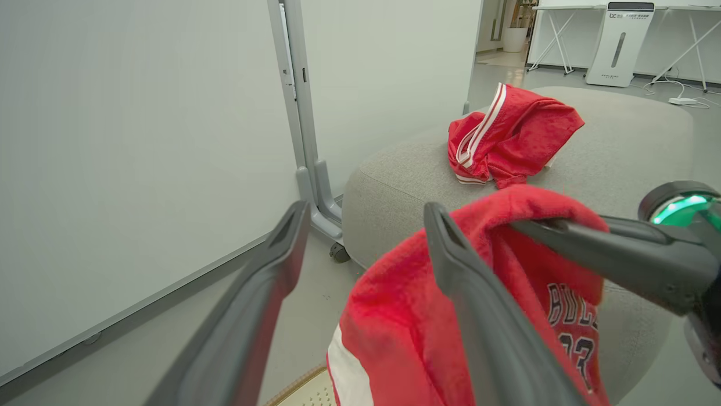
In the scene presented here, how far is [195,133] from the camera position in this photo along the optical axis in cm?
59.4

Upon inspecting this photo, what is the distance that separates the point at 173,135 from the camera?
566 millimetres

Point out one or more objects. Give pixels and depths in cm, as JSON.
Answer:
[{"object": "jersey", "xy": [405, 320], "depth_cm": 15.9}, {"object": "white appliance", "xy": [619, 41], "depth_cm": 252.6}]

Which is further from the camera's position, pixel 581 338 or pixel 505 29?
pixel 505 29

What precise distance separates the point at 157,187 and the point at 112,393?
41.8 cm

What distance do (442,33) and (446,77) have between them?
175 millimetres

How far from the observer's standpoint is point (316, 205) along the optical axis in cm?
90.6

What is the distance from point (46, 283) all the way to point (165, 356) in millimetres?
265

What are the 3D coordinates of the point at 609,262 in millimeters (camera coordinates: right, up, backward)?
(105, -25, -117)

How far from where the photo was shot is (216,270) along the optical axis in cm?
80.5

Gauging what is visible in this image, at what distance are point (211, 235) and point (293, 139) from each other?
0.32 meters

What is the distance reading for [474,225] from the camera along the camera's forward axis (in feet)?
0.44

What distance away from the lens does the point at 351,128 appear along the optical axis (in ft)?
3.00

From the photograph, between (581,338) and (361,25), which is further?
(361,25)

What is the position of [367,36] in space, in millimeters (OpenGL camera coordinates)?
(21, 490, -822)

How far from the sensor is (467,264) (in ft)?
0.25

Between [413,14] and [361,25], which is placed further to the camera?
[413,14]

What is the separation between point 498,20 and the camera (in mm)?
4112
